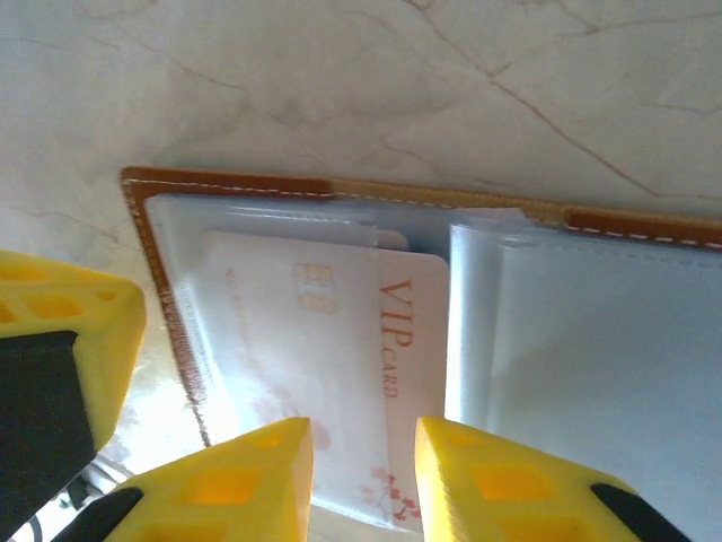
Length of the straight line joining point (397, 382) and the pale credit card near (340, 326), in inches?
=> About 0.7 inches apart.
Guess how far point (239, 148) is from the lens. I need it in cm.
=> Depth: 9.6 centimetres.
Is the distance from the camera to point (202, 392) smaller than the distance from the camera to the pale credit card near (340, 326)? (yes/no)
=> no
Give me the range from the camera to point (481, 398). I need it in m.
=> Close to 0.093 metres.
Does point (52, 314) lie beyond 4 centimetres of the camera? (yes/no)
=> yes
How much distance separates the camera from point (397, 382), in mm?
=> It's roughly 100 millimetres from the lens.
